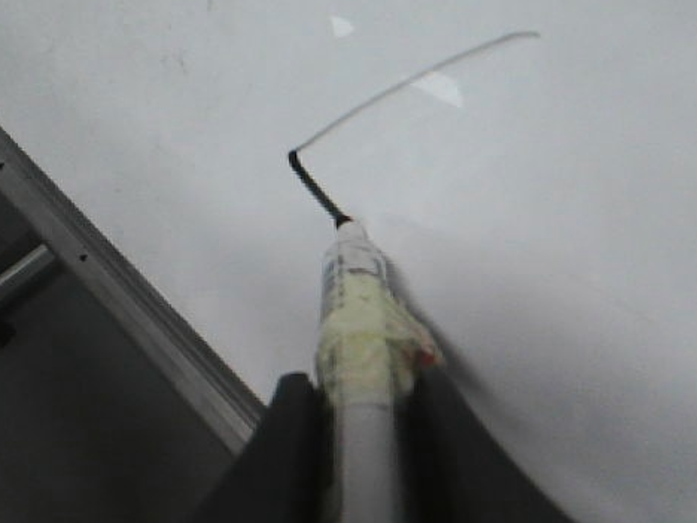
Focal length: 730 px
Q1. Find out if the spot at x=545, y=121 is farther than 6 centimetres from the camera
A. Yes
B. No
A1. A. Yes

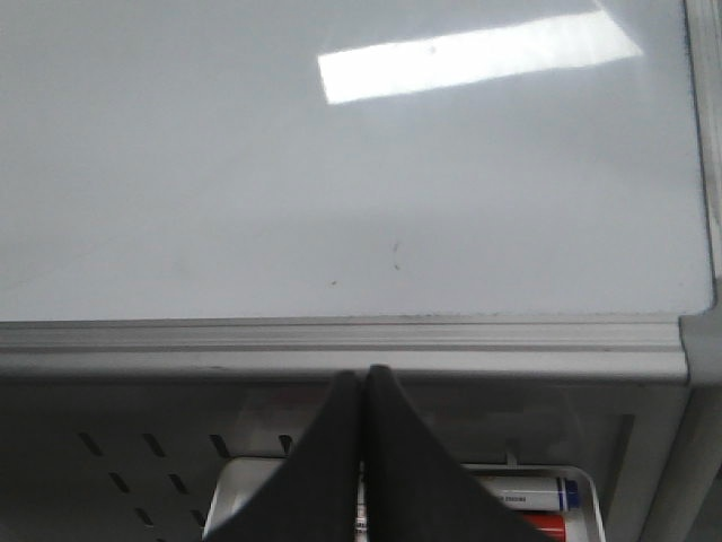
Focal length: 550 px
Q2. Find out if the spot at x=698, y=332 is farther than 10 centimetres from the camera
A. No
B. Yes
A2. B. Yes

